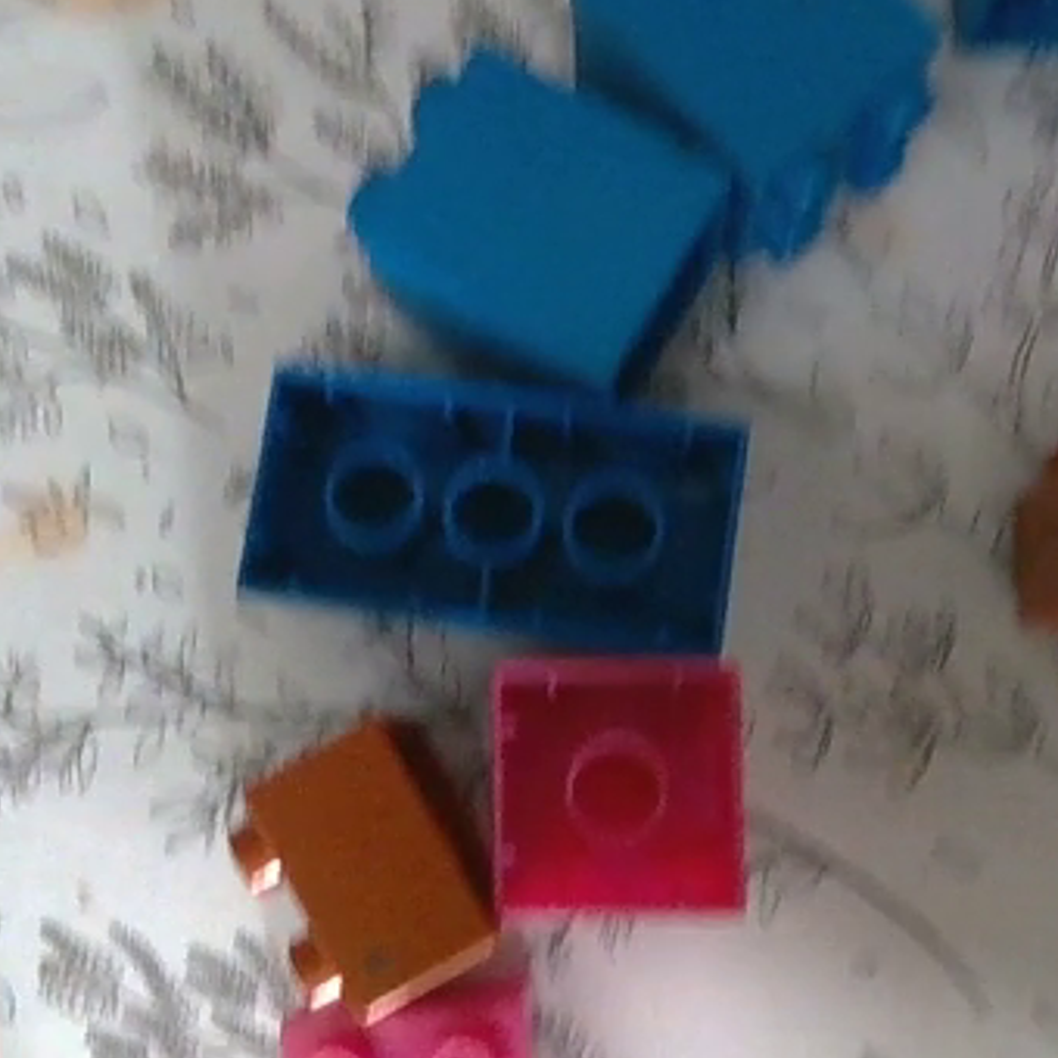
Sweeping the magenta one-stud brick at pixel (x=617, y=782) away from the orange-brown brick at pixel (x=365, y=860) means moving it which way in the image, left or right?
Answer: right
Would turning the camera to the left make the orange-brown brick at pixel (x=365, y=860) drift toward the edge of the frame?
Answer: no
